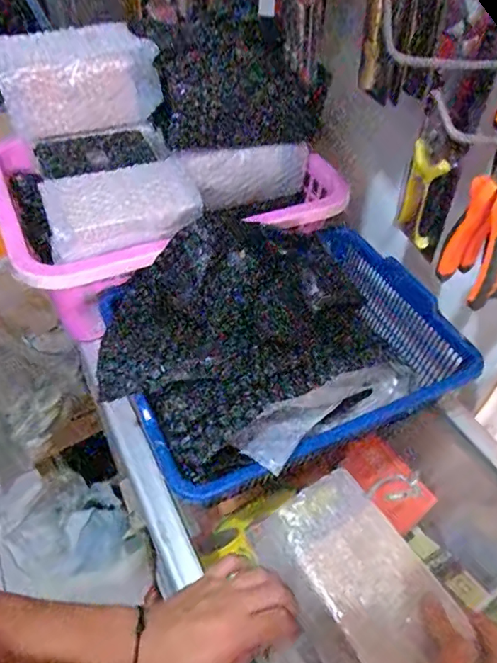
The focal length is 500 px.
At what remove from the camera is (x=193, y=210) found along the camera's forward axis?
1.775 feet

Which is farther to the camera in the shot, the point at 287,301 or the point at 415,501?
the point at 415,501

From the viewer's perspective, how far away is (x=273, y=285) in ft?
1.734

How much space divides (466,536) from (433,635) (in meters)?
0.376

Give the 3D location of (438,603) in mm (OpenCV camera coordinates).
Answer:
(136, 195, 357)

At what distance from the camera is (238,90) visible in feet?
1.883

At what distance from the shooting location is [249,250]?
54.6 centimetres

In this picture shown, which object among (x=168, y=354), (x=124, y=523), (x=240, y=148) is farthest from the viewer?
(x=124, y=523)

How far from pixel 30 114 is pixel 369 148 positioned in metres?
0.430

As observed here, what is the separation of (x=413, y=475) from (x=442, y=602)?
339 millimetres

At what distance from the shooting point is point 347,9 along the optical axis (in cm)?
56.2

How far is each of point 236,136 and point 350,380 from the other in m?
0.334

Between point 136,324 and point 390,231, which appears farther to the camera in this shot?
point 390,231

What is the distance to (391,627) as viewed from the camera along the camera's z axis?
355 millimetres

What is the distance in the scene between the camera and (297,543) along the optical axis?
1.269 feet

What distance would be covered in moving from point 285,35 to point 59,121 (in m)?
0.287

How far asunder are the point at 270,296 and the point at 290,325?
0.136 feet

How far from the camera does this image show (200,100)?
0.559 metres

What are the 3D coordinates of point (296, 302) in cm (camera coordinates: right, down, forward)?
(5.1, -3.0, 52.2)

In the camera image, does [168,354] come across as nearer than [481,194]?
No

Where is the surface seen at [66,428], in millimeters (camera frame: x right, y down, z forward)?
(-356, 190, 973)

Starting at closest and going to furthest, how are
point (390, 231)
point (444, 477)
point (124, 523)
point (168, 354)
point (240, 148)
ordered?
point (168, 354) → point (240, 148) → point (390, 231) → point (444, 477) → point (124, 523)

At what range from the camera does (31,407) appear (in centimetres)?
91.8
